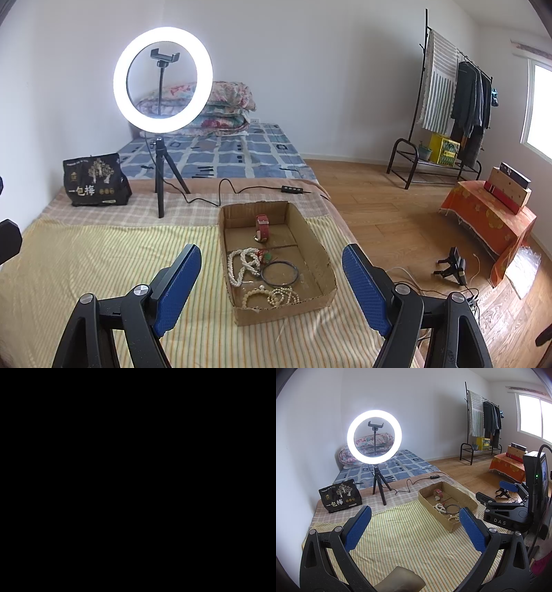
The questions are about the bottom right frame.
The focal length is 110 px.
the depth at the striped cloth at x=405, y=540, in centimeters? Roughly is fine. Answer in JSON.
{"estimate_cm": 34}

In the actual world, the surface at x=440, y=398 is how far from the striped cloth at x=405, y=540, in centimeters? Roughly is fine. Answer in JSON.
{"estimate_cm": 217}

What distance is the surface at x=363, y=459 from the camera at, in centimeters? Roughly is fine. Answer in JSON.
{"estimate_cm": 46}

